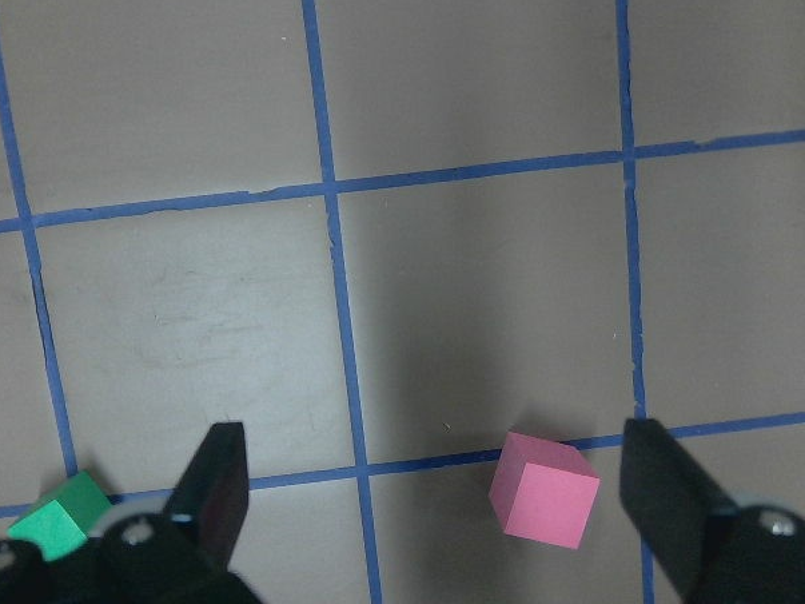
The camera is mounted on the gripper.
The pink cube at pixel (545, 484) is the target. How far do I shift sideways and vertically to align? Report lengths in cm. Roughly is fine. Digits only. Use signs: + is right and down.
(+10, +18)
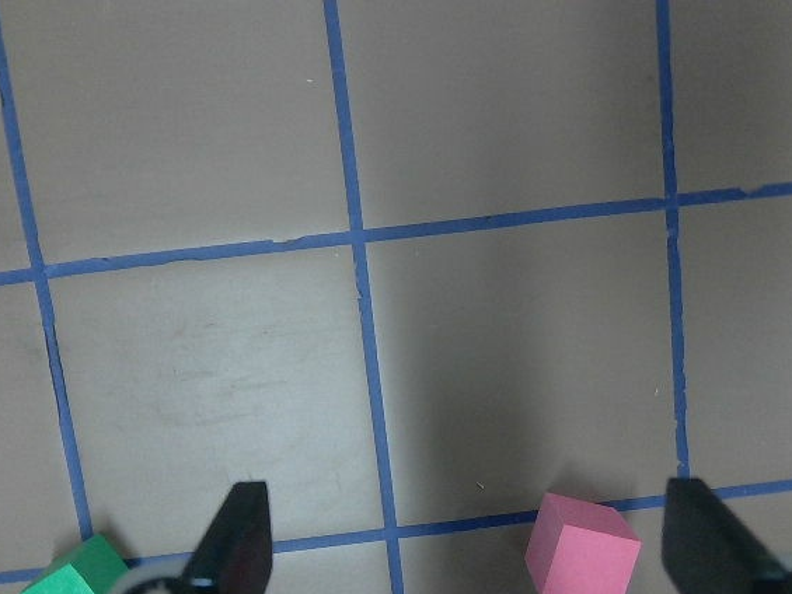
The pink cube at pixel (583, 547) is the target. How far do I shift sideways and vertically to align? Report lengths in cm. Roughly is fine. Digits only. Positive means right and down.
(+10, +18)
